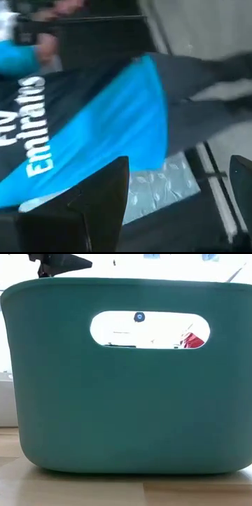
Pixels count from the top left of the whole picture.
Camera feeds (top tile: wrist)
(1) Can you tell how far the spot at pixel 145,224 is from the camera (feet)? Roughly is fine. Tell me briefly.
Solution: Seen from the camera, the spot at pixel 145,224 lies at a depth of 6 feet.
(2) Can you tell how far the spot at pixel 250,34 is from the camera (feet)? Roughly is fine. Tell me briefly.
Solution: Seen from the camera, the spot at pixel 250,34 lies at a depth of 4 feet.
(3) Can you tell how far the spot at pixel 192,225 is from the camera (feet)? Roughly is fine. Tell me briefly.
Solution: Seen from the camera, the spot at pixel 192,225 lies at a depth of 6 feet.
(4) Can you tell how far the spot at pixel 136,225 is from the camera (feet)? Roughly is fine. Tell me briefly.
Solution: Seen from the camera, the spot at pixel 136,225 lies at a depth of 5 feet.
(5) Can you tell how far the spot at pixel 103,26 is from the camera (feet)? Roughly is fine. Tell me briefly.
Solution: Seen from the camera, the spot at pixel 103,26 lies at a depth of 7 feet.
